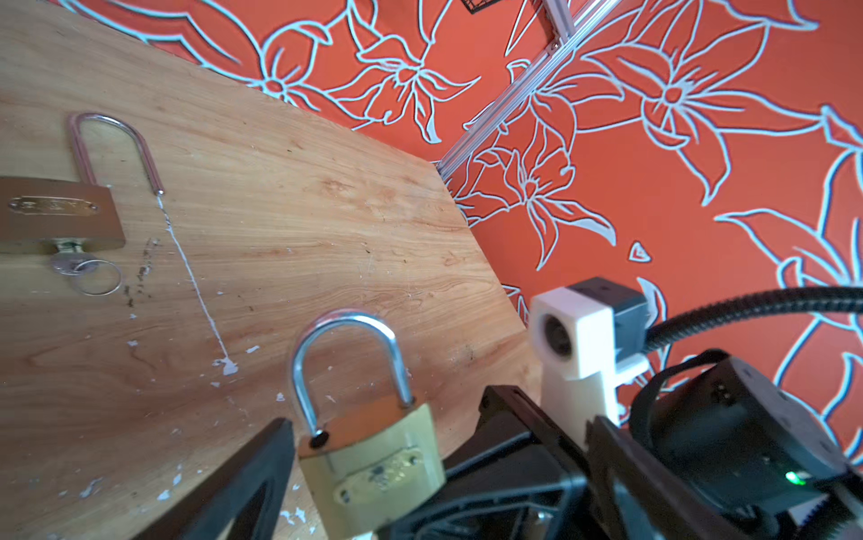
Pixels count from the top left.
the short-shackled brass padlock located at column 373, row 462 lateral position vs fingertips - 2 cm to the left
